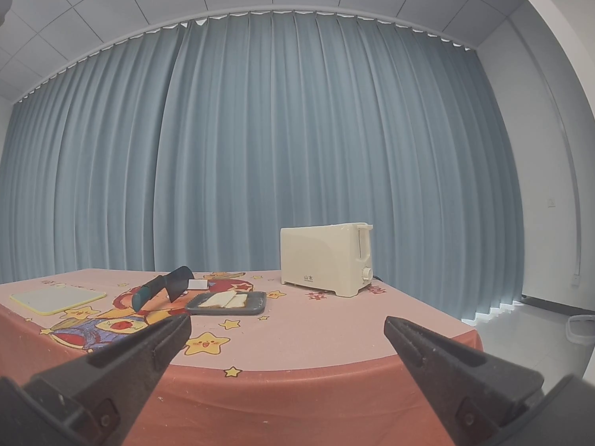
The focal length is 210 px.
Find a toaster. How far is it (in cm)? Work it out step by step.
Location: (330, 259)
Endpoints: (326, 225), (326, 290)
Size in the image = 290 − 225 = 65 px
True size ≈ 14.7 cm
Depth = focal length × true size / size in the image = 210 × 14.7 / 65 = 47.5 cm
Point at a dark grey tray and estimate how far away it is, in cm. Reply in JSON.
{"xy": [256, 298], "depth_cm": 41.5}
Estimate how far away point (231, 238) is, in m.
1.246
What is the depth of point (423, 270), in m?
1.264
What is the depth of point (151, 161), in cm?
123.0
